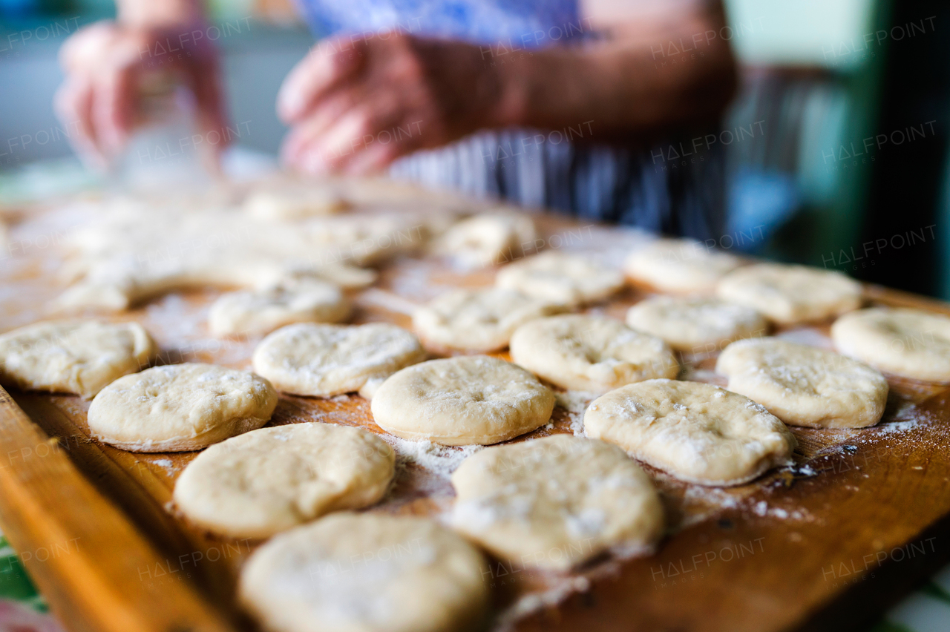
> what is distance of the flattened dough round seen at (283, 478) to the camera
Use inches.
about 11.9 inches
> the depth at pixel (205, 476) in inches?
about 11.9 inches
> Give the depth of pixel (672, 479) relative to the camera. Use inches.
about 12.3 inches
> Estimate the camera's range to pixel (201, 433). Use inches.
about 12.9 inches
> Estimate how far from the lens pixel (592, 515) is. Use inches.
about 11.4 inches
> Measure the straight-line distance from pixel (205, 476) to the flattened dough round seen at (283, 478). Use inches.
about 1.0 inches
